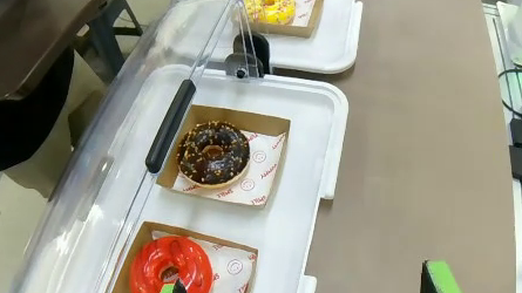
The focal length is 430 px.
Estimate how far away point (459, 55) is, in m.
0.648
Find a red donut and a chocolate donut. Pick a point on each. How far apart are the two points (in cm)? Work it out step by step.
Red donut: at (171, 257), depth ~ 45.2 cm
Chocolate donut: at (214, 150), depth ~ 53.5 cm
Offset in the image plane ~ 12.5 cm
Depth offset = 53.5 - 45.2 = 8.3 cm
Straight-line distance = sqrt(offset in the image plane**2 + depth offset**2) = sqrt(12.5**2 + 8.3**2) = 15.0 cm
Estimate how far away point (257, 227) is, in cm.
49.6
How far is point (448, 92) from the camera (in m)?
0.605
